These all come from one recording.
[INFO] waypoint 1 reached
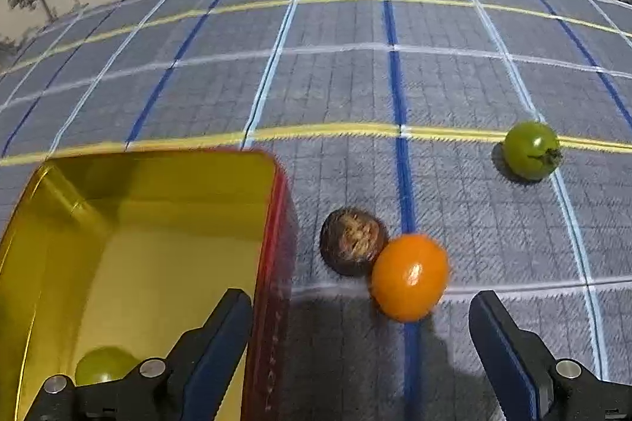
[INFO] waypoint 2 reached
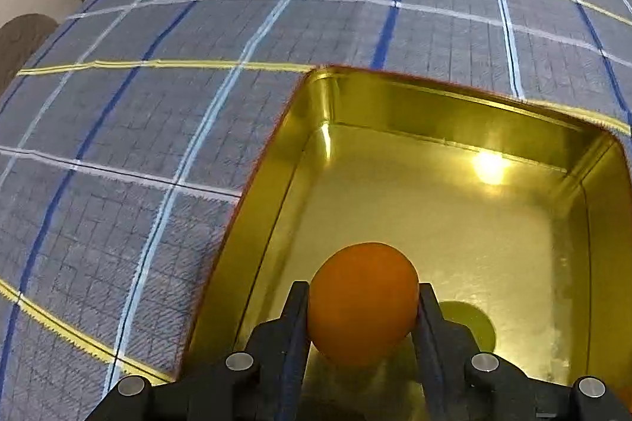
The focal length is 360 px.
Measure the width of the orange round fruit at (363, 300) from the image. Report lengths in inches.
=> 1.3 inches
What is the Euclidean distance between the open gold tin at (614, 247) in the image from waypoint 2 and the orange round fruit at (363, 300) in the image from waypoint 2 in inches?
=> 5.5 inches
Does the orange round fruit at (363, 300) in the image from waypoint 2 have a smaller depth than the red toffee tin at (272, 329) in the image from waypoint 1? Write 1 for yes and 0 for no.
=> 1
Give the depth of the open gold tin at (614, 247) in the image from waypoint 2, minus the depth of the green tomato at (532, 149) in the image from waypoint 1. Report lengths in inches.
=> -1.6 inches
